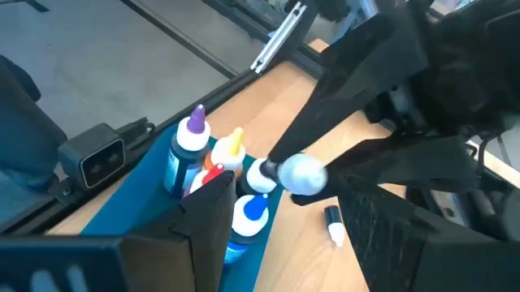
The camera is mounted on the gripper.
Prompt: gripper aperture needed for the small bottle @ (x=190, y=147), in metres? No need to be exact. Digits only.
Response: 0.03

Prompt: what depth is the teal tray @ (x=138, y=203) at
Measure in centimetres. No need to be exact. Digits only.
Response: 24

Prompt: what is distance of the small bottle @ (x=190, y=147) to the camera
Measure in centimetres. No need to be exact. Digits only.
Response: 22

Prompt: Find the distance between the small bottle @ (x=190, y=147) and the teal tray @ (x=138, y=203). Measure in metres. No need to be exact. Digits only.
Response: 0.08

